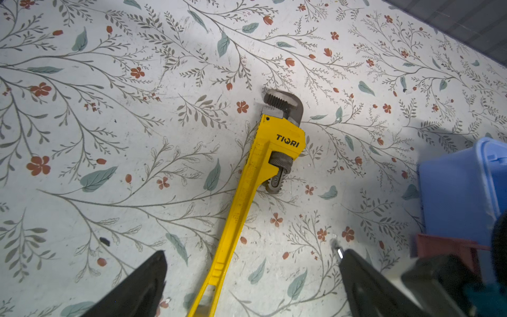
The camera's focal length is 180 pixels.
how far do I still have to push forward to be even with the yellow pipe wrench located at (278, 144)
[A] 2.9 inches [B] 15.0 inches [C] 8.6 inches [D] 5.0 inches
D
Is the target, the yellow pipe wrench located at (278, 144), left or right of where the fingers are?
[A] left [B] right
B
